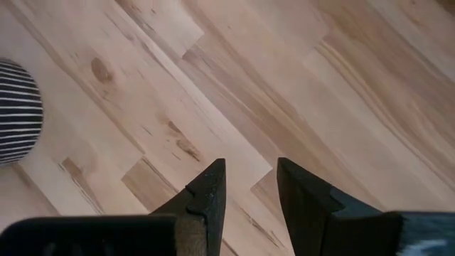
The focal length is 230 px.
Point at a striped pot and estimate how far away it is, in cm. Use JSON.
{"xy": [21, 103], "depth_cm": 24.2}
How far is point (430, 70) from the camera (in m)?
0.20
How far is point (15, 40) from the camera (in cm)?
27.0
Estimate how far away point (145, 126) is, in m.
0.25
